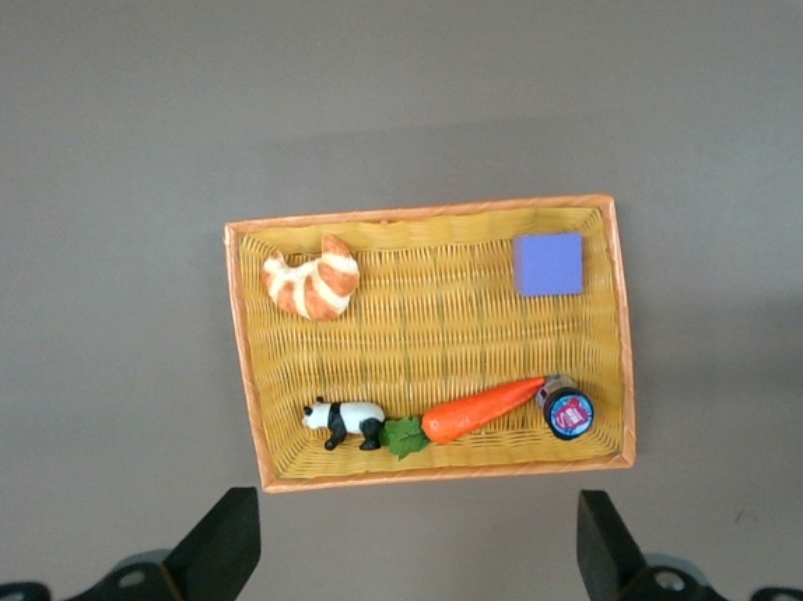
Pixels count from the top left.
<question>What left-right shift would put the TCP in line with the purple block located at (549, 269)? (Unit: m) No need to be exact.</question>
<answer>Right: 0.11 metres</answer>
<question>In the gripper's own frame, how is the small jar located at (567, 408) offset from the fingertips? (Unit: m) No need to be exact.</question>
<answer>Right: 0.12 metres, down: 0.06 metres, forward: 0.37 metres</answer>
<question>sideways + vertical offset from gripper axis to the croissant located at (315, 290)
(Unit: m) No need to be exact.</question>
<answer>Left: 0.13 metres, up: 0.06 metres</answer>
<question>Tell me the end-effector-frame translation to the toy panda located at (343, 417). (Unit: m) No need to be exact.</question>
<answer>Left: 0.11 metres, down: 0.08 metres, forward: 0.42 metres</answer>
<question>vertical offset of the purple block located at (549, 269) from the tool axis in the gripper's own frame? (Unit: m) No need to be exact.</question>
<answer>Up: 0.08 metres</answer>
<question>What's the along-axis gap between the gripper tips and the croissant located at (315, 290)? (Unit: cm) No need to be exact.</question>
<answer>40 centimetres</answer>
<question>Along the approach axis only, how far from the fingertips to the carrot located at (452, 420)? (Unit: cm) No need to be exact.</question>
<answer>42 centimetres</answer>
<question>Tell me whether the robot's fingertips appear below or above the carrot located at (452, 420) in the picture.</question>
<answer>Below</answer>
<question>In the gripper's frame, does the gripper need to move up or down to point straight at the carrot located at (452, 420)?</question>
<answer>Down</answer>
